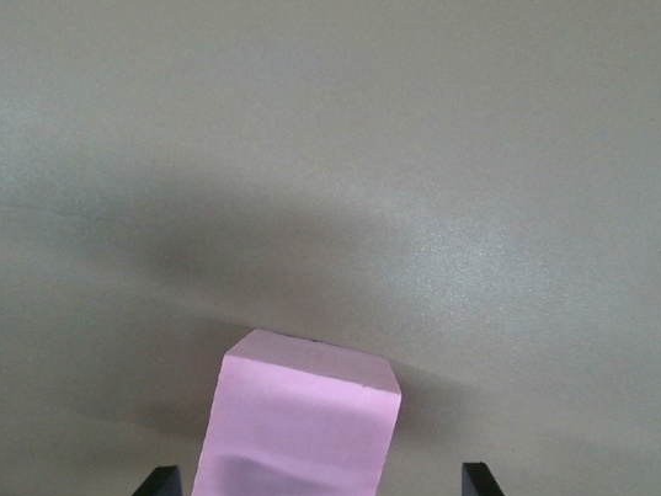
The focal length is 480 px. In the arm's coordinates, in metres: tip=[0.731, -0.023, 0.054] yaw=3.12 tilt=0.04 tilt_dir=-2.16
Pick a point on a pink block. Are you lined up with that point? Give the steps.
Pink block: pixel (304, 412)
Going straight down, the gripper lands at: (324, 467)
Offset right in the picture ≈ -0.006 m
Offset up in the picture ≈ 0.019 m
Picture right, in the arm's axes = (cos(yaw), sin(yaw)) = (cos(3.12), sin(3.12)) = (-1.000, 0.022)
Picture up, in the arm's axes = (-sin(yaw), cos(yaw)) = (-0.022, -1.000)
Move = offset right * picture right + offset up * picture up = -0.006 * (-1.000, 0.022) + 0.019 * (-0.022, -1.000) = (0.006, -0.019) m
New position = tip + move = (0.731, -0.023) + (0.006, -0.019) = (0.737, -0.042) m
Length of the move = sqrt(0.006^2 + (-0.019)^2) = 0.01992 m
Lined up (within 0.02 m)? 0.01992 < 0.02, so yes
